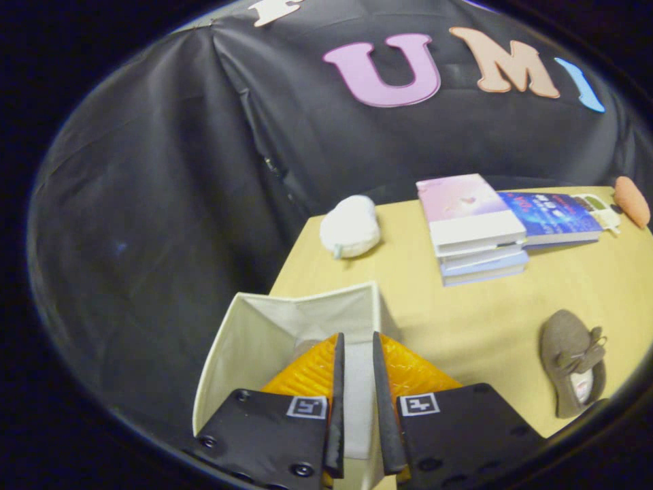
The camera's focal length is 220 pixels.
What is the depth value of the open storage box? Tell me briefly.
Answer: From the lens, the open storage box is about 32.2 cm away.
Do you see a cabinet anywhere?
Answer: Nope
